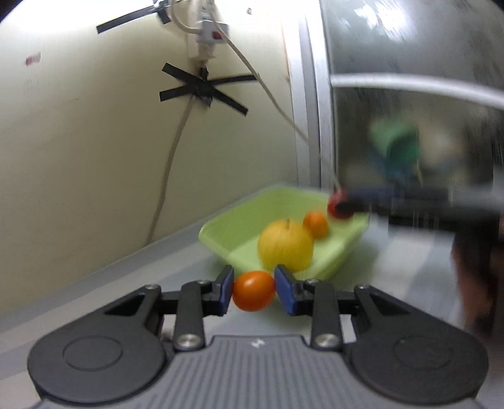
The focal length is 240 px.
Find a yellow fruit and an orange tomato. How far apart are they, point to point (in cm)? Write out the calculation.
Yellow fruit: at (286, 243), depth ≈ 24.4 cm
Orange tomato: at (254, 287), depth ≈ 13.6 cm
Offset across the image ≈ 3.4 cm
Depth offset = 24.4 - 13.6 = 10.8 cm
Straight-line distance = √(offset across the image² + depth offset²) = √(3.4² + 10.8²) = 11.3 cm
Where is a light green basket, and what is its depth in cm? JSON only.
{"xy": [231, 235], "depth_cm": 33.7}
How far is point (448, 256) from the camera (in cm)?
24.4
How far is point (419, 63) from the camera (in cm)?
31.6
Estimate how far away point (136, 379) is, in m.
0.040
